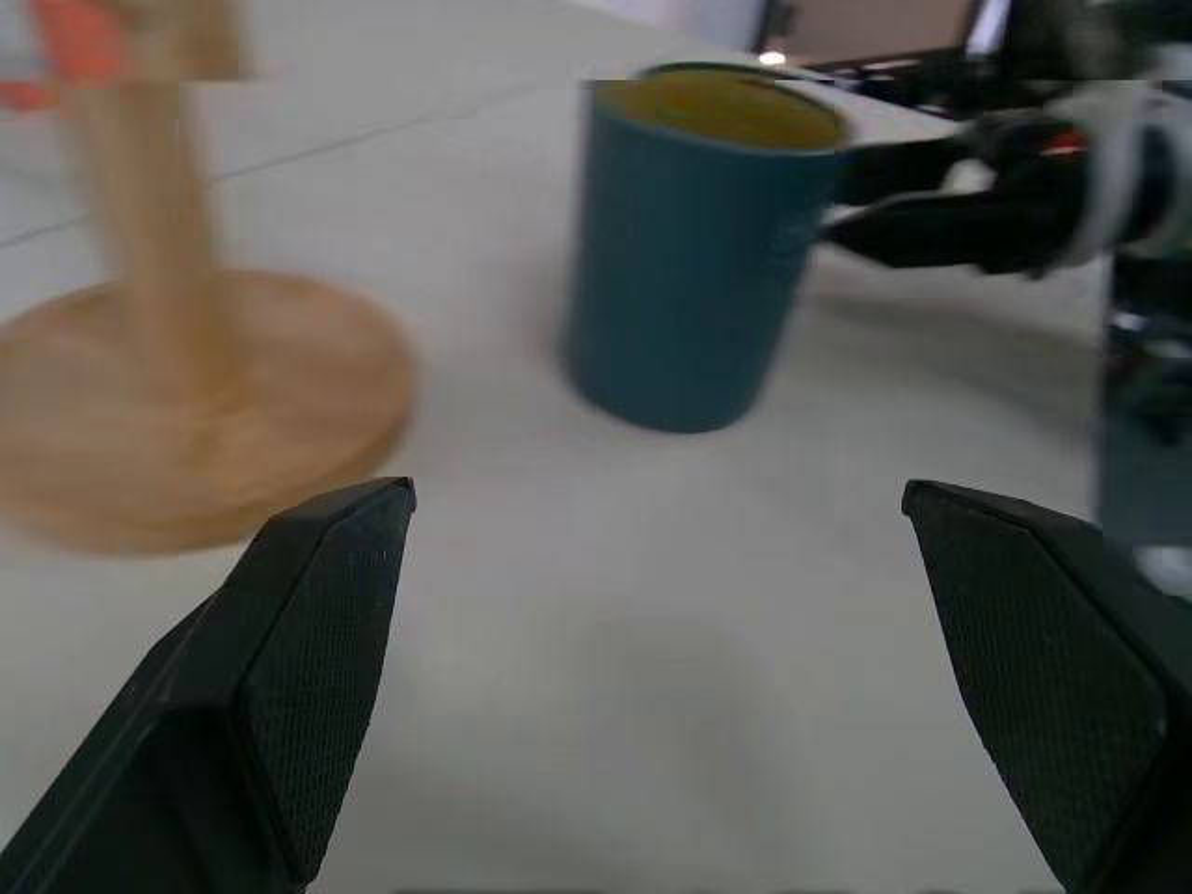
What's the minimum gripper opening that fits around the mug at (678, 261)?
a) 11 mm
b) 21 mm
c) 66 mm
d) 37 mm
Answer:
c
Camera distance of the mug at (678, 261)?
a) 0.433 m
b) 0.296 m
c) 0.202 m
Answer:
c
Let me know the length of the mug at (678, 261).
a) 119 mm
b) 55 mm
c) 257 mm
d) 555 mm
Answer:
a
